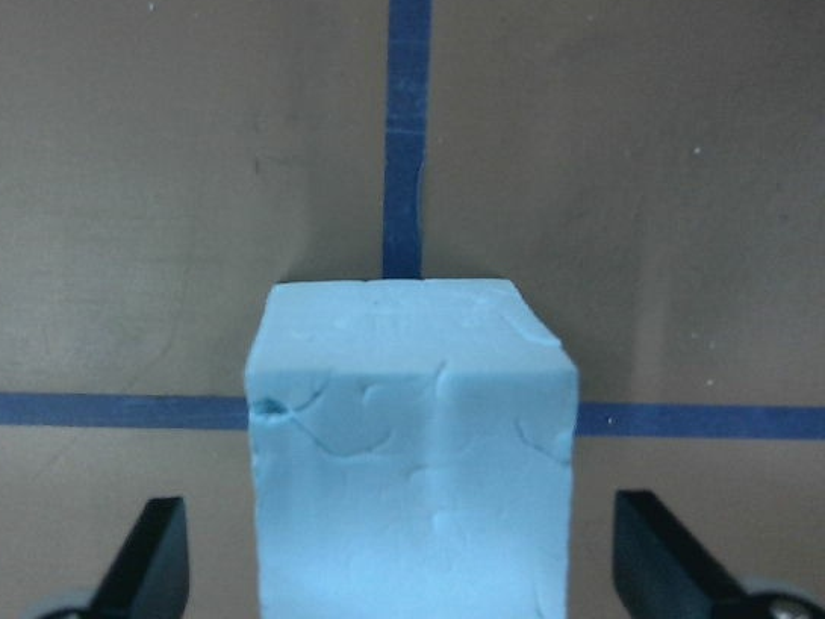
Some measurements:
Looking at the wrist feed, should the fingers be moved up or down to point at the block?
up
